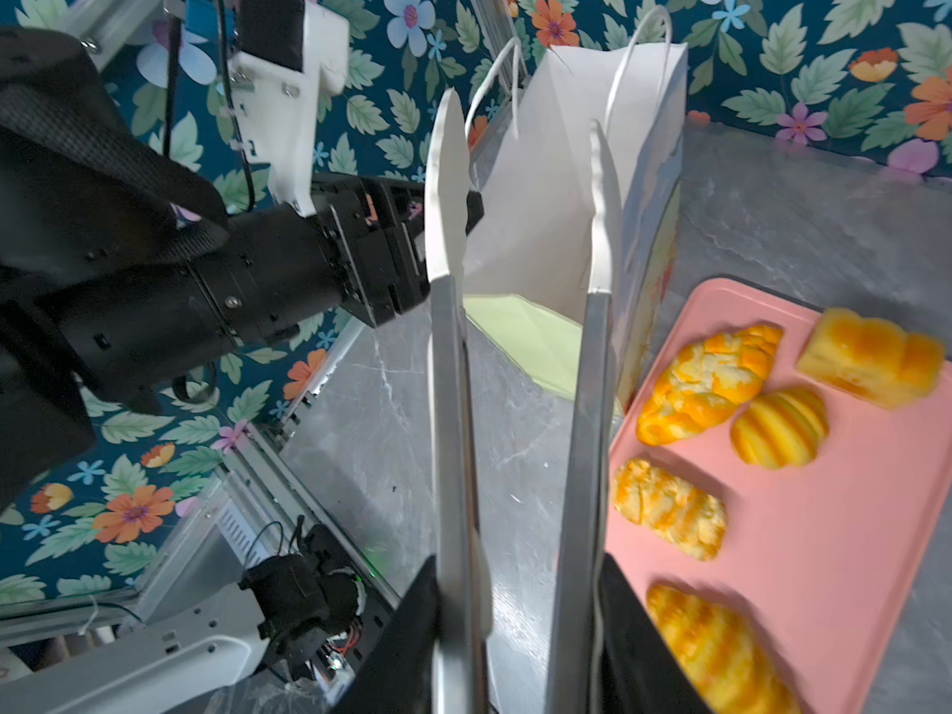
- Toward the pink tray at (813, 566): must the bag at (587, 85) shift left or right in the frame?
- Right
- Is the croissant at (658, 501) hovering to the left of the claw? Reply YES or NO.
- NO
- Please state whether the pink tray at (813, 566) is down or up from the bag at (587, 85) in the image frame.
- Down
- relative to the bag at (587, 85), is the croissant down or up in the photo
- Down
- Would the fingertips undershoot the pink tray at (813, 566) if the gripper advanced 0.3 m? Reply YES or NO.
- NO
